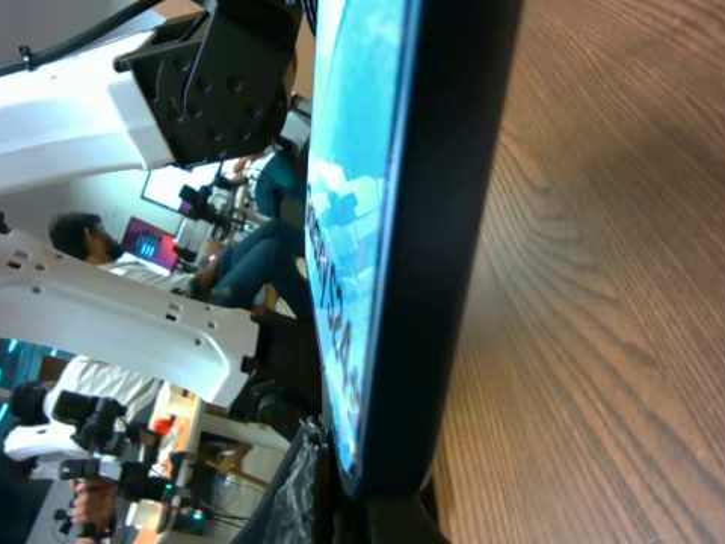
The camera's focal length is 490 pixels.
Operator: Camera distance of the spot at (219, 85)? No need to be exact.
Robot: 22 cm
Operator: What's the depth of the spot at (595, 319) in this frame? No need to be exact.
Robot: 32 cm
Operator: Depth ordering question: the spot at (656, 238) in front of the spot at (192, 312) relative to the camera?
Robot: yes
